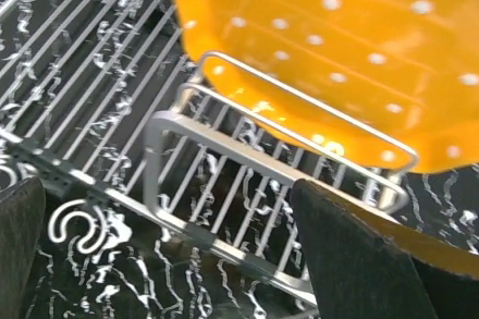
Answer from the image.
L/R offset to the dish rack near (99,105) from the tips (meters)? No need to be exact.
0.09 m to the left.
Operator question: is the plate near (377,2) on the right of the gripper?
Yes.
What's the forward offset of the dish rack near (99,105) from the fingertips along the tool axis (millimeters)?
278 mm.
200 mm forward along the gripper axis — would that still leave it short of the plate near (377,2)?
No.
